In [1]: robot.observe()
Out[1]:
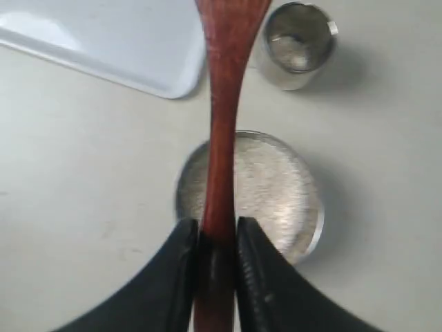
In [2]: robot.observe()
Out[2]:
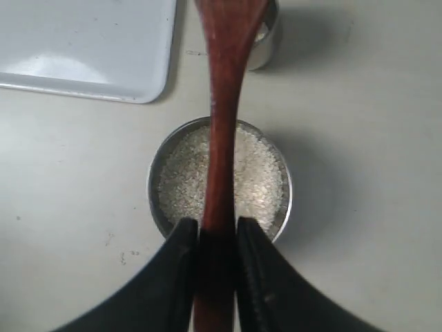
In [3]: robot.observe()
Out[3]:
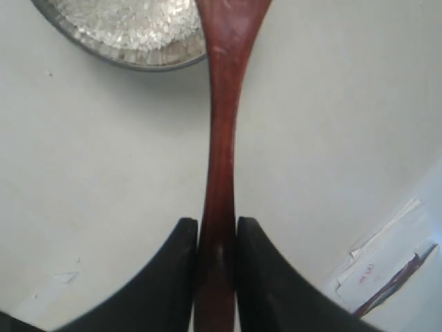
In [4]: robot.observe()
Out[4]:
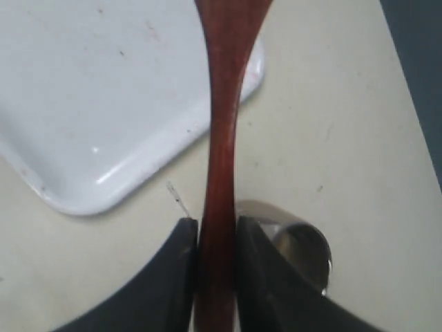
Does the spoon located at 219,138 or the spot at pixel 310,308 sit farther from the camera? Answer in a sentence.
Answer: Between the spoon located at 219,138 and the spot at pixel 310,308, the greater distance from the camera belongs to the spoon located at 219,138.
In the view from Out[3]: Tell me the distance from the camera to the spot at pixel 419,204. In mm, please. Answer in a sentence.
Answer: In camera coordinates, the spot at pixel 419,204 has a depth of 555 mm.
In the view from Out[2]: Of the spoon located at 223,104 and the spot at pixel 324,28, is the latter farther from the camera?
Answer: yes
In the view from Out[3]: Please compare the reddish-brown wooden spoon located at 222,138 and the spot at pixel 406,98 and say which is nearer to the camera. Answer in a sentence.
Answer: Of the two, the reddish-brown wooden spoon located at 222,138 and the spot at pixel 406,98, the one nearest the camera is the reddish-brown wooden spoon located at 222,138.
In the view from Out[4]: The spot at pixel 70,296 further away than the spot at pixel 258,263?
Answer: yes
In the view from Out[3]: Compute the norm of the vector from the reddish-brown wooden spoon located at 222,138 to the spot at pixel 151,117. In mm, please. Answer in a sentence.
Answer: The vector from the reddish-brown wooden spoon located at 222,138 to the spot at pixel 151,117 has a length of 189 mm.
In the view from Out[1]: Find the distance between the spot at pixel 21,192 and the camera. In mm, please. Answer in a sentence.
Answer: The distance between the lens and the spot at pixel 21,192 is 383 mm.
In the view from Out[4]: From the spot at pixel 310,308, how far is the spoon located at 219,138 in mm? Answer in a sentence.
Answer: The 3D distance between the spot at pixel 310,308 and the spoon located at 219,138 comes to 51 mm.
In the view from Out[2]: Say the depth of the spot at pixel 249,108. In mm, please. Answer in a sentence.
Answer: The range from the camera to the spot at pixel 249,108 is 378 mm.
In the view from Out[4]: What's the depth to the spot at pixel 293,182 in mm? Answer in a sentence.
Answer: The distance from the camera to the spot at pixel 293,182 is 311 mm.
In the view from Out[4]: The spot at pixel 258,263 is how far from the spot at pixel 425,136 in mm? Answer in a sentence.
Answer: distance from the spot at pixel 425,136 to the spot at pixel 258,263 is roughly 416 mm
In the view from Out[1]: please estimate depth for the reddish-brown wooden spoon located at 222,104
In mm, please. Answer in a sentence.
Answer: Seen from the camera, the reddish-brown wooden spoon located at 222,104 lies at a depth of 98 mm.
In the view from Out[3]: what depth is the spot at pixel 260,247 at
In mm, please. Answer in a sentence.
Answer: The spot at pixel 260,247 lies at roughly 94 mm from the camera.
